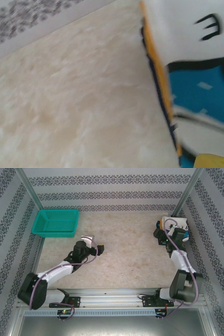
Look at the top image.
Q1. State whether the white t-shirt @ column 207, row 38 appears left or right of the gripper.
A1. right

Q2. Homework: given the wrist camera view, must the robot's hand move up or down to point directly at the white t-shirt @ column 207, row 38?
A2. up

Q3. How far does the white t-shirt @ column 207, row 38 lie from the point of view of this shot?
A3. 163 millimeters

